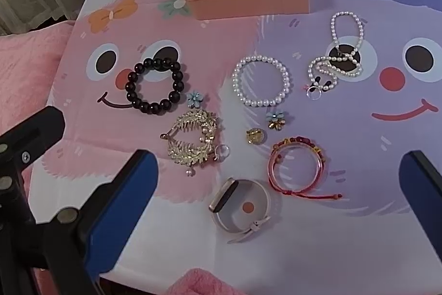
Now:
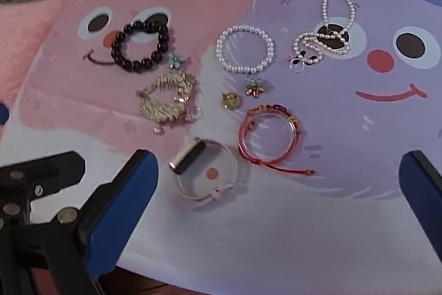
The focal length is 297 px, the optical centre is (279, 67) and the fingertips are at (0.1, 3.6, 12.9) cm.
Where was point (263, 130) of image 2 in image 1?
[290, 162]
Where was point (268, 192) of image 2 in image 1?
[301, 219]
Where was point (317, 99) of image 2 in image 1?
[336, 125]
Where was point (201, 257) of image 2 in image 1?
[247, 283]
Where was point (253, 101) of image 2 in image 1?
[276, 134]
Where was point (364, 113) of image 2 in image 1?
[381, 134]
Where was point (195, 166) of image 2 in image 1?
[231, 203]
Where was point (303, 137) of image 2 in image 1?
[328, 164]
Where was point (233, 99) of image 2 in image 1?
[257, 134]
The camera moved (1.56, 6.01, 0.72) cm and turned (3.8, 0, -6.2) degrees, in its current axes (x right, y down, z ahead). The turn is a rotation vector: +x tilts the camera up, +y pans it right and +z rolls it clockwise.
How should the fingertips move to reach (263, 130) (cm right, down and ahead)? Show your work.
Same point in image 1: (290, 162)
Lens distortion: small
Corrected for the turn = (290, 162) rotated by (-3.8, 0, 6.2) degrees = (279, 185)
Disparity in y = 185 − 130 = 55 px
Pixels from centre = 185 − 67 = 118 px
Depth = (focal length × move down − pixels from centre × move ahead) / disparity = (297 × 6.01 − 118 × 0.72) / 55 = (1784.97 − 84.96) / 55 = 1700.01 / 55 = 30.9 cm
Right of the camera ≈ -1.6 cm
Down from the camera ≈ 6.7 cm
Offset = (right, down, depth) − fingertips = (-1.6, 6.7, 30.9) − (0.1, 3.6, 12.9) = (-1.7, 3.1, 18.0) cm
Between the fingers? no
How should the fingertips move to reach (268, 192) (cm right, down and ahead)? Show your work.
Same point in image 1: (301, 219)
Lens distortion: too large to triangulate
Depth by eye ≈ 26.4 cm
Right of the camera ≈ -1.0 cm
Down from the camera ≈ 11.9 cm
Offset = (right, down, depth) − fingertips = (-1.0, 11.9, 26.4) − (0.1, 3.6, 12.9) = (-1.1, 8.3, 13.5) cm
Between the fingers? no
